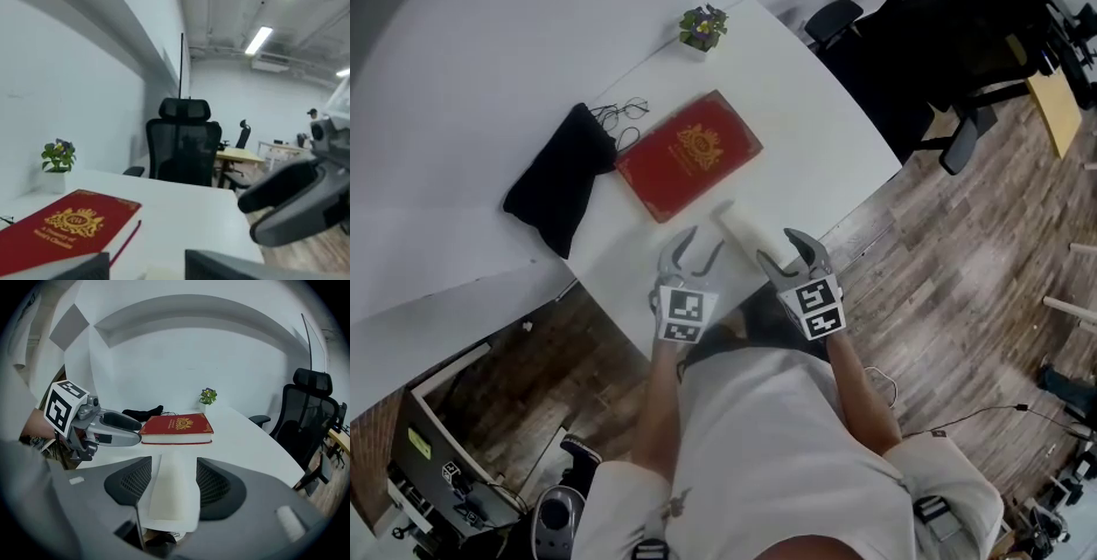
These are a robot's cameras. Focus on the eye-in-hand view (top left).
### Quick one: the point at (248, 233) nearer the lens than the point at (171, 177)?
yes

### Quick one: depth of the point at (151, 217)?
0.33 m or so.

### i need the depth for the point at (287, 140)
I'd estimate 4.06 m.

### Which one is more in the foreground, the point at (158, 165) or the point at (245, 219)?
The point at (245, 219), by the look of it.

